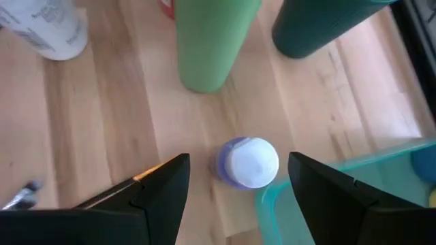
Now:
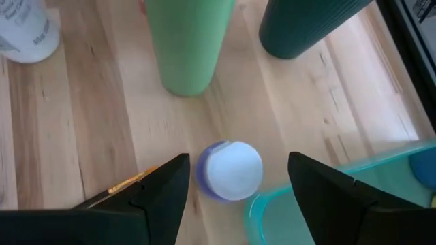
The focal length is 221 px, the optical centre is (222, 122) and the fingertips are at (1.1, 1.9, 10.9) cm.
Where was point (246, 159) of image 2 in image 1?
[264, 153]
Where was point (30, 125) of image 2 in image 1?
[64, 117]
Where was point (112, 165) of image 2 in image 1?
[136, 154]
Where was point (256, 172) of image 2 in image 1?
[273, 163]
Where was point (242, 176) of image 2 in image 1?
[261, 167]
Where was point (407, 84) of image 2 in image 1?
[412, 82]
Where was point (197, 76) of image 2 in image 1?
[215, 76]
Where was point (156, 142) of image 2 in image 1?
[176, 134]
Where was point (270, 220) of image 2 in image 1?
[281, 207]
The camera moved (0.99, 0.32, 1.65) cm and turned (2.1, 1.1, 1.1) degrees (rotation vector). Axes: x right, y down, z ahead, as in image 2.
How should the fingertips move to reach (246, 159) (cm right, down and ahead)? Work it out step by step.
Same point in image 1: (264, 153)
Lens distortion: small
Without the rotation = (264, 153) rotated by (-2.1, -1.1, -1.1) degrees = (261, 160)
Shift in x = 261 - 246 = 15 px
Pixels from centre = 261 - 222 = 39 px
Depth = (focal length × move right - pixels from centre × move ahead) / shift = (221 × 0.99 - 39 × 1.65) / 15 = (218.79 - 64.35) / 15 = 154.44 / 15 = 10.3 cm
Right of the camera = (x - centre x) × depth / focal length = (246 - 222) × 10.3 / 221 = 1.1 cm
Down from the camera = (y - centre y) × depth / focal length = (159 - 122) × 10.3 / 221 = 1.7 cm
Offset = (right, down, depth) - fingertips = (1.1, 1.7, 10.3) - (1.1, 1.9, 10.9) = (0.0, -0.2, -0.6) cm
Is that point where the fingertips would close? yes
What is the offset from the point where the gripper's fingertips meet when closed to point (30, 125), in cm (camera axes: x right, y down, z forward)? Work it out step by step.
Same point in image 1: (64, 117)
Lens distortion: small
Without the rotation = (64, 117) rotated by (-2.1, -1.1, -1.1) degrees = (57, 128)
Shift in x = 57 - 30 = 27 px
Pixels from centre = 57 - 222 = -165 px
Depth = (focal length × move right - pixels from centre × move ahead) / shift = (221 × 0.99 - (-165) × 1.65) / 27 = (218.79 - (-272.25)) / 27 = 491.04 / 27 = 18.2 cm
Right of the camera ≈ -16.0 cm
Down from the camera ≈ 0.3 cm
Offset = (right, down, depth) - fingertips = (-16.0, 0.3, 18.2) - (1.1, 1.9, 10.9) = (-17.1, -1.6, 7.3) cm
Is that point where the fingertips would close? no
